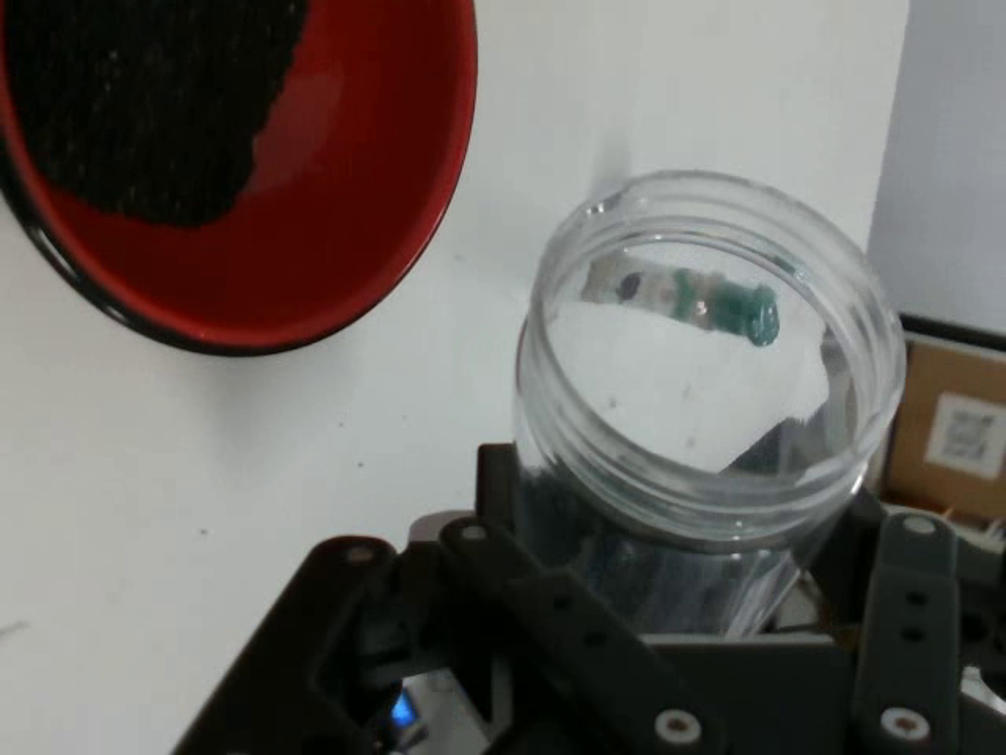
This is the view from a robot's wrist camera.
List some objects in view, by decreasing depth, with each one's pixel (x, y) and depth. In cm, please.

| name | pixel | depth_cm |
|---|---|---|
| brown cardboard box | [948, 441] | 126.4 |
| red bowl | [359, 159] | 31.2 |
| black granular material | [148, 110] | 27.2 |

